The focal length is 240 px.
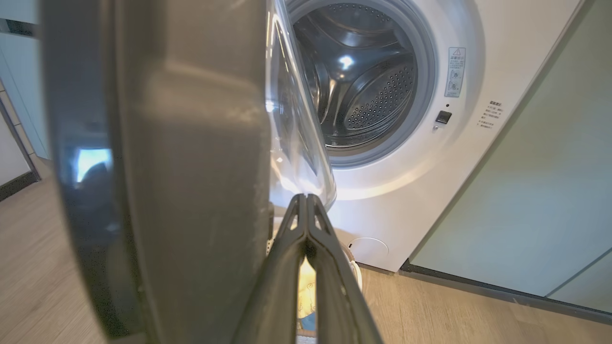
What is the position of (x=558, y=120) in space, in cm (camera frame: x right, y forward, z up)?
(42.9, 37.3, 8.3)

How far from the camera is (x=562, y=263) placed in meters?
0.55

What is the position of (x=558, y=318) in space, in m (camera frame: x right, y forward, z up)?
(0.783, 0.664, -0.462)

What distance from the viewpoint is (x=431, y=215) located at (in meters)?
0.54

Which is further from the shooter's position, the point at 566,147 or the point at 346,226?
the point at 346,226

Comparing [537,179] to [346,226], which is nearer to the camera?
[537,179]

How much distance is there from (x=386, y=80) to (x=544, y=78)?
0.786 ft

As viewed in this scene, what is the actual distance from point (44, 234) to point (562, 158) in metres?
1.25

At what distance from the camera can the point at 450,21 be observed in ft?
1.12

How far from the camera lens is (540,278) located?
0.59 m

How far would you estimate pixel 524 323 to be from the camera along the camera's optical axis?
0.64 m

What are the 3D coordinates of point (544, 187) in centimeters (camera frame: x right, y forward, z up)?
(47.6, 44.5, -3.7)

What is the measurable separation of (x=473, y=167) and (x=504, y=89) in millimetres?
155

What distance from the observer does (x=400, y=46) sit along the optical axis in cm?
37.7

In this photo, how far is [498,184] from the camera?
0.46 metres

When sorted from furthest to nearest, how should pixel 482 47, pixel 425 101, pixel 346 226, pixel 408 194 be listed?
1. pixel 346 226
2. pixel 408 194
3. pixel 425 101
4. pixel 482 47

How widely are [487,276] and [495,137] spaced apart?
0.43 meters

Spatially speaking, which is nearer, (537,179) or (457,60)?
(457,60)

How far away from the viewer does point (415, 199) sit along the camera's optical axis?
0.52 metres

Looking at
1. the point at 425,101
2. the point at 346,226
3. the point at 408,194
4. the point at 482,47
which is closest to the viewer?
the point at 482,47

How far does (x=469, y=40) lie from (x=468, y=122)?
13.4 cm

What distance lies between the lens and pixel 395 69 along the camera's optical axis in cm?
40.6

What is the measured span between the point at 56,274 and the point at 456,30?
998mm
